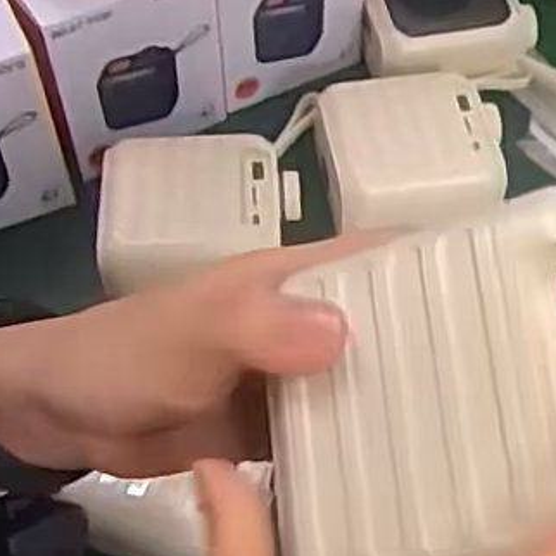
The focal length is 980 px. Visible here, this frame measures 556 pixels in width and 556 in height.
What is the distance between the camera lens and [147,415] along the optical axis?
0.259 metres

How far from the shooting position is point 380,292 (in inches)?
8.96

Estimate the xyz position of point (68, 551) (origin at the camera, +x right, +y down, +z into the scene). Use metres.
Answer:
(-0.079, 0.104, 0.376)

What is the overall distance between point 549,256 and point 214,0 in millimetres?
377

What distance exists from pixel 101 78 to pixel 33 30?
50 millimetres

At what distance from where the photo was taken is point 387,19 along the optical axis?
23.33 inches

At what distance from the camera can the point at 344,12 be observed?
60.8cm

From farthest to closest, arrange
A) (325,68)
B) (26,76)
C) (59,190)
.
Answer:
(325,68) → (59,190) → (26,76)

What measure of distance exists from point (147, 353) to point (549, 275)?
0.103 metres

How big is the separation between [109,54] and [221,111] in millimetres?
95

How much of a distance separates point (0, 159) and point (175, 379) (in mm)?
317

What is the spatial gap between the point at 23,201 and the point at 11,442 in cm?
27.0

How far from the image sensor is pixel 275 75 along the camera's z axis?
0.614 meters

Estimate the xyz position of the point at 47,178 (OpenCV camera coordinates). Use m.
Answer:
(-0.124, -0.053, 0.550)

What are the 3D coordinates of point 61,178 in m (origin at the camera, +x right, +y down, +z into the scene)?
(-0.118, -0.054, 0.557)

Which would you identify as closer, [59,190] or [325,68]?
[59,190]

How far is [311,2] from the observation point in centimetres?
58.8

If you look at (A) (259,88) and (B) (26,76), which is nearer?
(B) (26,76)

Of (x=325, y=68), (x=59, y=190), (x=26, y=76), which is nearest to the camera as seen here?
(x=26, y=76)

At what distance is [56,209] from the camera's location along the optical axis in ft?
1.867

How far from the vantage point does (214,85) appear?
0.590 metres

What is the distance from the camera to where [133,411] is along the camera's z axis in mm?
261
